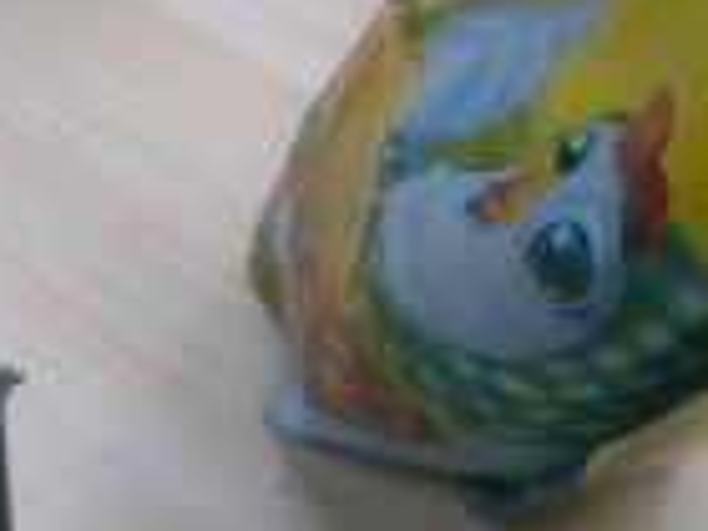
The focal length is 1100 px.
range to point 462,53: 152 millimetres.
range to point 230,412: 192 millimetres.
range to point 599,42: 129 millimetres.
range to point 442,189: 138 millimetres.
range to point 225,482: 182 millimetres.
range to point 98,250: 212 millimetres.
